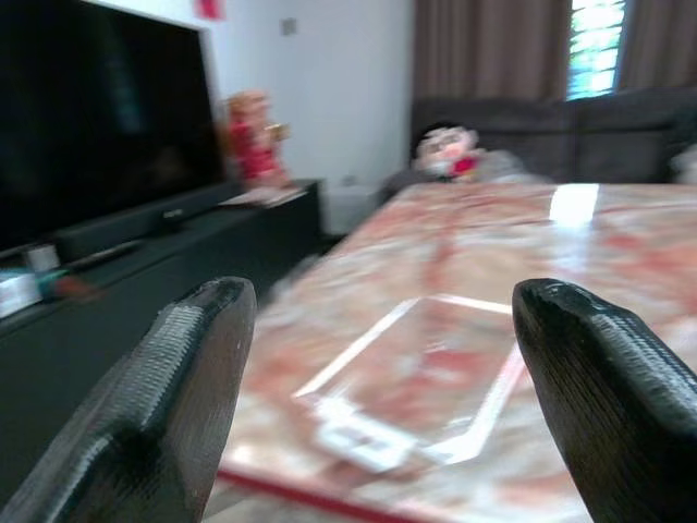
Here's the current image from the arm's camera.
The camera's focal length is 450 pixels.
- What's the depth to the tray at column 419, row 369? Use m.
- It's 0.316 metres away.
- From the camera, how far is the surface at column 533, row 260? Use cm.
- I'd estimate 50.0 centimetres.
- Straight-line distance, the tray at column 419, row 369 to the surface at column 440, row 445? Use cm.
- It's about 7.6 centimetres.
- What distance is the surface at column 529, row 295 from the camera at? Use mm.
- The surface at column 529, row 295 sits about 92 millimetres away.
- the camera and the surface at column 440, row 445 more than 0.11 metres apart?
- yep
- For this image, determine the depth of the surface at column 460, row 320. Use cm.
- About 37.6 centimetres.
